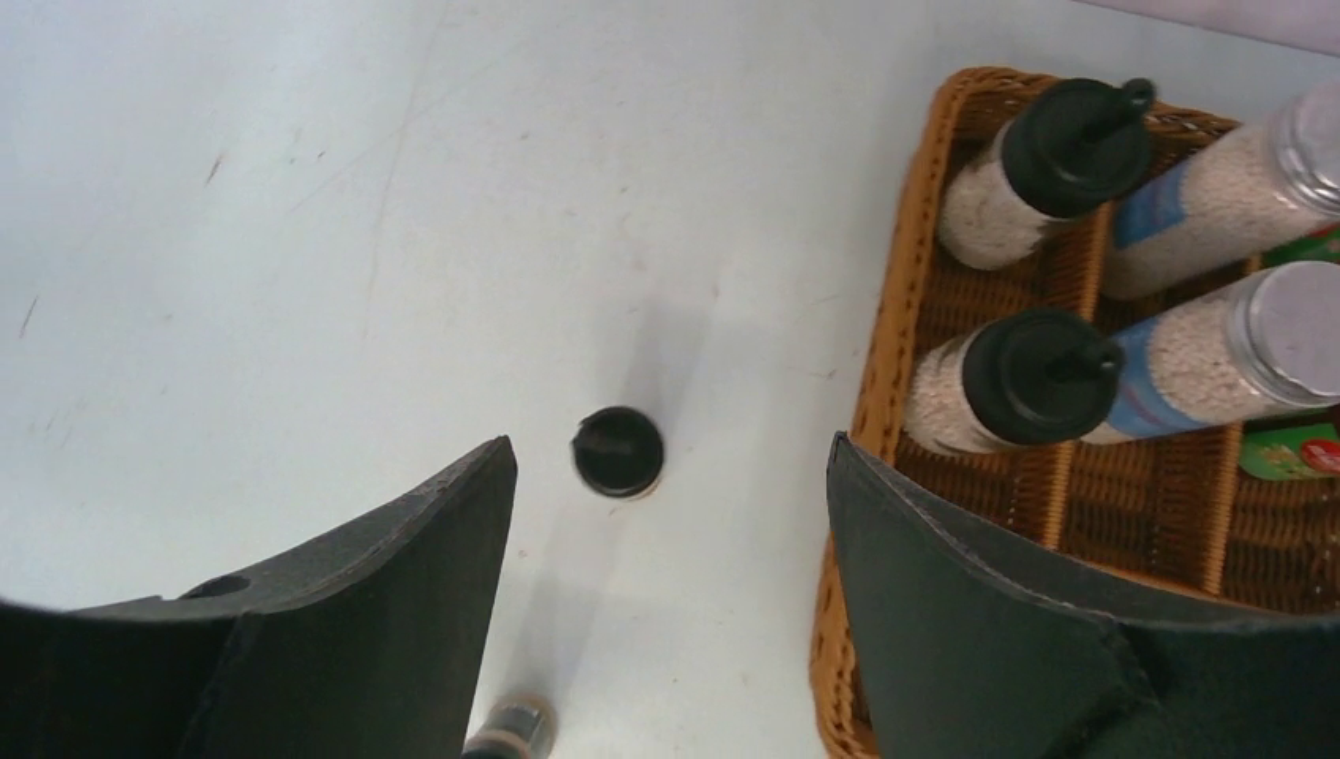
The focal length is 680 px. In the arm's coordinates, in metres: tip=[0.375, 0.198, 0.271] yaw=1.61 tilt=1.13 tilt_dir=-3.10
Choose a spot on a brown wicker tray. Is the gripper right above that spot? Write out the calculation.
Brown wicker tray: pixel (1208, 533)
Spot straight below the gripper: (669, 509)
Error right in the image ≈ 0.279 m
Error up in the image ≈ -0.015 m
Image right, in the arm's axes = (cos(yaw), sin(yaw)) = (cos(1.61), sin(1.61)) = (-0.039, 0.999)
Image up, in the arm's axes = (-sin(yaw), cos(yaw)) = (-0.999, -0.039)
Move = error right × image right + error up × image up = 0.279 × (-0.039, 0.999) + (-0.015) × (-0.999, -0.039) = (0.004, 0.279) m
Target = tip + move = (0.375, 0.198) + (0.004, 0.279) = (0.379, 0.477) m
Length of the move = √(0.004² + 0.279²) = 0.279 m
Lined up (within 0.02 m)? 0.279 ≥ 0.02, so no
